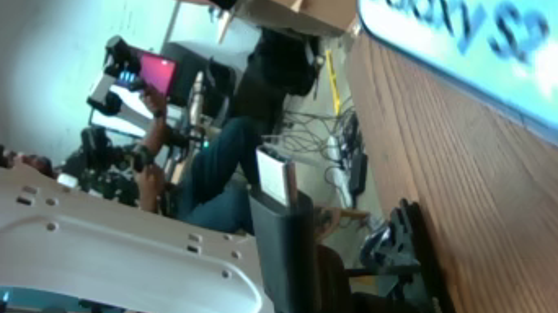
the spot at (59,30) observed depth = 374cm.
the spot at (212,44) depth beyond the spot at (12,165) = 375cm.
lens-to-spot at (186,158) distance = 259cm.
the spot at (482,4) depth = 10cm.
